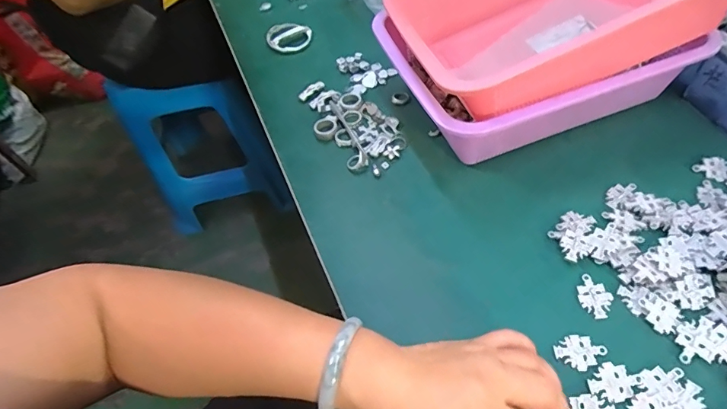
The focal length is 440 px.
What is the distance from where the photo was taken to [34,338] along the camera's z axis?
25.2cm

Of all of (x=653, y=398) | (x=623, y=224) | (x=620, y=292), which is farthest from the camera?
(x=623, y=224)

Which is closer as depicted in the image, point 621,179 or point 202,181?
point 621,179

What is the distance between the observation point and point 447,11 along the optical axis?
48.8cm

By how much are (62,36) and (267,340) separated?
75.4 centimetres

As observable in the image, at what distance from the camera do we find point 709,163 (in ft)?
1.298

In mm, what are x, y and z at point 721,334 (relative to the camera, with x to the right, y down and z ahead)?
(265, 96, 300)

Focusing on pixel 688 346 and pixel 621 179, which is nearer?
pixel 688 346

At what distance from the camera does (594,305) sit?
0.335m

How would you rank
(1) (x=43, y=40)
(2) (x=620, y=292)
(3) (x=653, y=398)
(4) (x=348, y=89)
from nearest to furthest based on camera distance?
(3) (x=653, y=398) → (2) (x=620, y=292) → (4) (x=348, y=89) → (1) (x=43, y=40)

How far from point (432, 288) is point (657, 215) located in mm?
210

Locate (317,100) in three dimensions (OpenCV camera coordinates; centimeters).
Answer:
(-5.3, -12.3, 52.8)

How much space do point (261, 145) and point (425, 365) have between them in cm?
98.9

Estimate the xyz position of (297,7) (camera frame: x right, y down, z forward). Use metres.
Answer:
(-0.097, -0.295, 0.674)

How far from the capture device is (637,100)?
0.434 metres

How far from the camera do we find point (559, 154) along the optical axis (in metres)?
0.432

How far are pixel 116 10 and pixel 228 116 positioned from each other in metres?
0.352

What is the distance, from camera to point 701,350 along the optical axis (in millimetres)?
298

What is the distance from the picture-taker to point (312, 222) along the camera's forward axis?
423 millimetres

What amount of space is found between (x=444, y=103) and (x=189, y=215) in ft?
3.621

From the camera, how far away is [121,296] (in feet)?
0.978

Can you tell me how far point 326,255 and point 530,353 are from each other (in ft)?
0.635

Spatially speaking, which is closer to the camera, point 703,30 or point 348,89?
point 703,30
